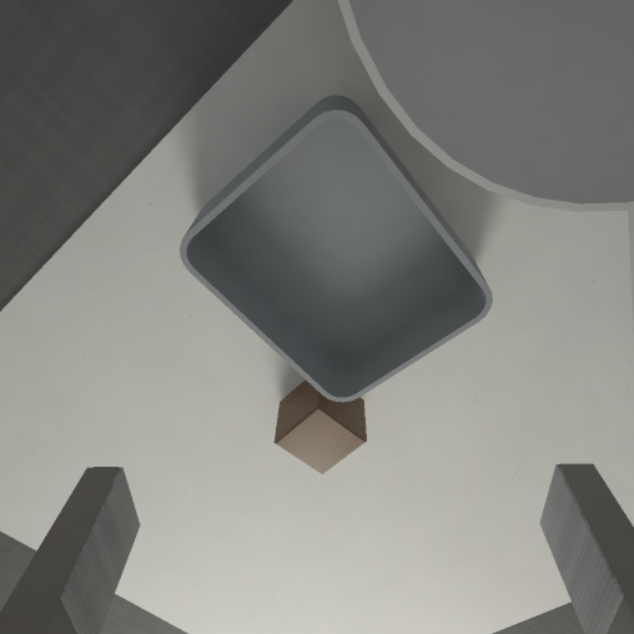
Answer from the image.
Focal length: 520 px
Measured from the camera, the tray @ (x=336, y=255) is 0.257 metres away.
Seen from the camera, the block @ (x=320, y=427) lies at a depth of 0.272 metres.
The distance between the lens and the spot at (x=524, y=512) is 0.354 metres.
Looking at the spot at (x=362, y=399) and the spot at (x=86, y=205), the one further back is the spot at (x=362, y=399).
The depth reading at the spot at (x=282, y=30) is 0.211 metres.
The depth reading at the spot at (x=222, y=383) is 0.304 metres.
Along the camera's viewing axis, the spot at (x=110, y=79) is 0.223 metres out.
